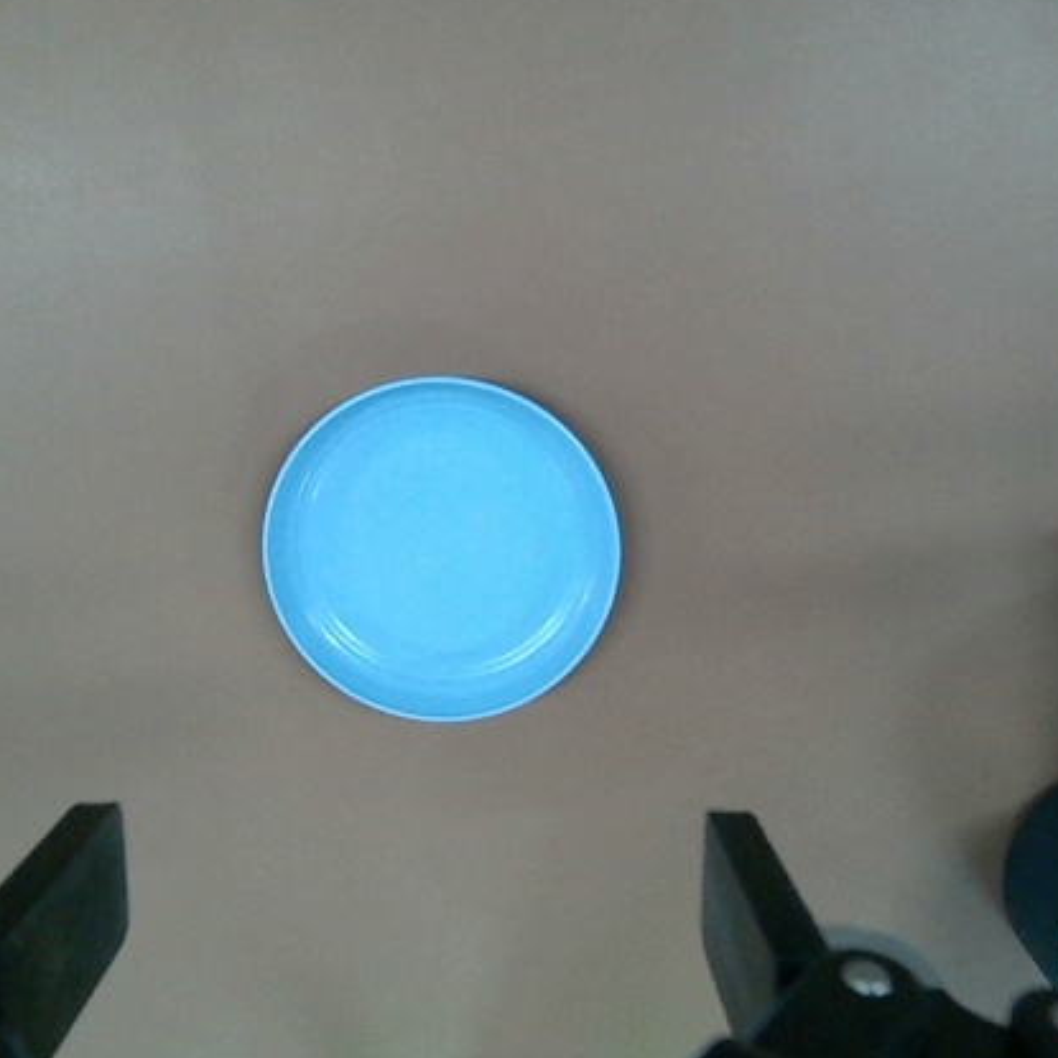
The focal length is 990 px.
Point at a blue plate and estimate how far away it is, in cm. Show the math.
Position in the image: (444, 549)
Opposite edges: (263, 549), (620, 549)
Size in the image = 620 - 263 = 357 px
Physical size ≈ 20.0 cm
Depth = focal length * physical size / size in the image = 990 * 20.0 / 357 = 55.5 cm
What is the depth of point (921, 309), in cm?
53.5
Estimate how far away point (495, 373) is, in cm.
55.0
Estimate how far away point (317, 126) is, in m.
0.525
